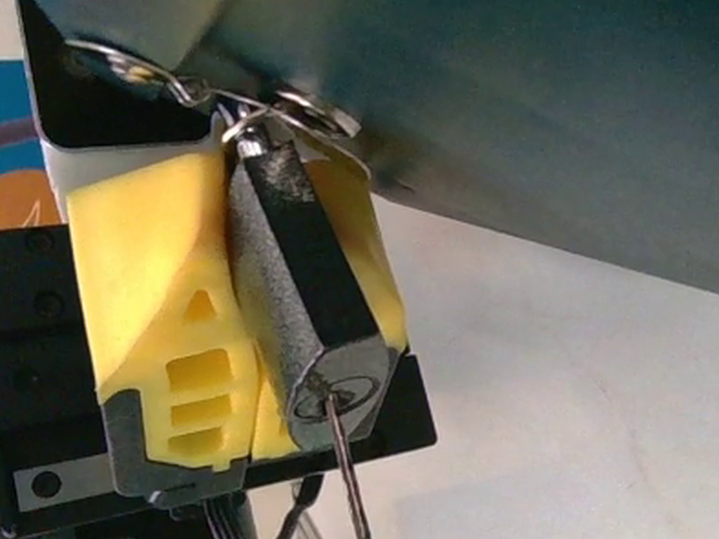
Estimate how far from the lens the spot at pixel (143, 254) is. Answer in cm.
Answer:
It's roughly 10.7 cm from the lens.
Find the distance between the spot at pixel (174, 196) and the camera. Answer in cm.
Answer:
Depth: 10.5 cm.
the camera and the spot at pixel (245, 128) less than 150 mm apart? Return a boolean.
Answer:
true
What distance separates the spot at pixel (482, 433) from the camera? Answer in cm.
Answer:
Roughly 28.9 cm from the viewpoint.
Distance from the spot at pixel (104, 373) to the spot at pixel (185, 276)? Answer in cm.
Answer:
2.3 cm or so.
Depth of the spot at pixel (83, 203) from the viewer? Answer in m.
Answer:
Depth: 0.116 m.
